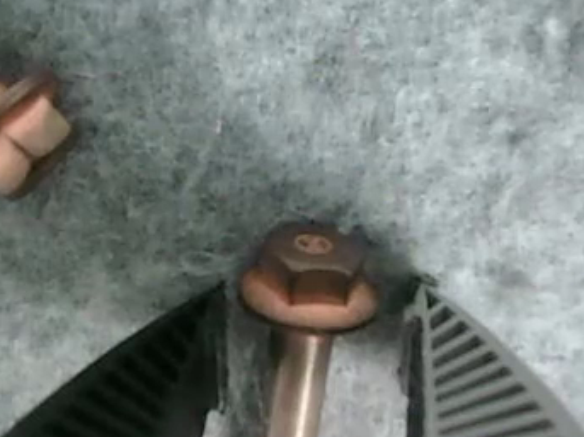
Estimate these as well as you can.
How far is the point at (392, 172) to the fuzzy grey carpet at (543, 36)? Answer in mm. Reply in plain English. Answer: Straight line: 25 millimeters.
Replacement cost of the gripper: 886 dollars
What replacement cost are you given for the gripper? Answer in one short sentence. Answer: The replacement cost is 886 dollars.
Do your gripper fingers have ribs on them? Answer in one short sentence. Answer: Yes, the fingers have ribs.
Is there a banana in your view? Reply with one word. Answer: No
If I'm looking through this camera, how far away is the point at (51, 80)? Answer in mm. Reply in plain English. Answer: 96 millimeters or so.
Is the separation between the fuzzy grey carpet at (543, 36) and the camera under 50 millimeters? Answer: no
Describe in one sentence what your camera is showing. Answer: A copper-coloured hex-head bolt lies on a fuzzy grey surface between two ribbed gripper fingers, with part of another copper-coloured piece of hardware at the left edge.
